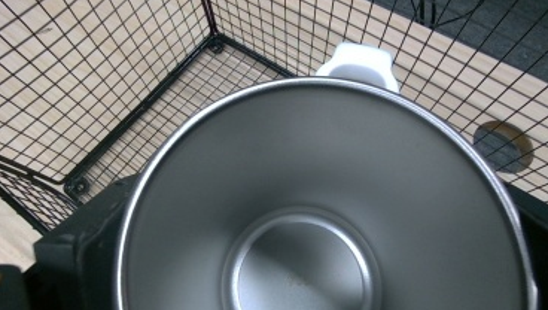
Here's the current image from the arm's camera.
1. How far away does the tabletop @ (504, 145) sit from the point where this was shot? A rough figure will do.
270 mm
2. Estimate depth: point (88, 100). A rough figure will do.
303 mm
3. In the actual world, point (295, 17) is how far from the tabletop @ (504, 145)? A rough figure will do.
228 mm
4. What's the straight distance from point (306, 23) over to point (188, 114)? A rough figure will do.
151 mm
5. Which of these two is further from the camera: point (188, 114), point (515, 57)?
point (515, 57)
